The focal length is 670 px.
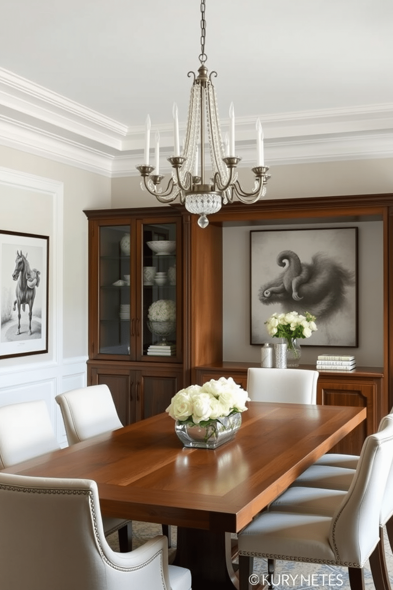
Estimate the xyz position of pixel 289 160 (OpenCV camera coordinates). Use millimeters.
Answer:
(760, -1100, 5457)

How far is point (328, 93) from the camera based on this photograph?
178 inches

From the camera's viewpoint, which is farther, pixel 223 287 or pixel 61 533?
pixel 223 287

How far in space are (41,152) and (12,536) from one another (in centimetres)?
371

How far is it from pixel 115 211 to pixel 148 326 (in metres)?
1.00

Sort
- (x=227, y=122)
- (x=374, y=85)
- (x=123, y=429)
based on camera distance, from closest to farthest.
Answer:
(x=123, y=429) < (x=374, y=85) < (x=227, y=122)

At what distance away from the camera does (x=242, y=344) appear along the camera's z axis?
5.71 m

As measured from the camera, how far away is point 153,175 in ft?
9.62

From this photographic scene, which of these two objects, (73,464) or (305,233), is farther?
(305,233)

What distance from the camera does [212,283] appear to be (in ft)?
18.3

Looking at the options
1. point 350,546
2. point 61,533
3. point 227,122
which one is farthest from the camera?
point 227,122

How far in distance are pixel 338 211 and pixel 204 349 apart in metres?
1.52

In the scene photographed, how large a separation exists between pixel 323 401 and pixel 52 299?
2.22m

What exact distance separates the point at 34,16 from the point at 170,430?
2.12 meters

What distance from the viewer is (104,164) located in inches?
233

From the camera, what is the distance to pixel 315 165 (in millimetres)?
5410

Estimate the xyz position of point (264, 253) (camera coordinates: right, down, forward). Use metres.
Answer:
(0.57, -0.35, 5.59)

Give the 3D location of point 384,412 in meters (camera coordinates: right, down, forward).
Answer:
(1.34, 0.84, 4.75)

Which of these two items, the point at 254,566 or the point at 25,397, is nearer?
the point at 254,566

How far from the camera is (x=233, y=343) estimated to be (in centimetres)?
575

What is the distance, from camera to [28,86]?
168 inches

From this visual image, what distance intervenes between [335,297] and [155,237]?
154 cm

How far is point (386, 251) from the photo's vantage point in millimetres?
4793
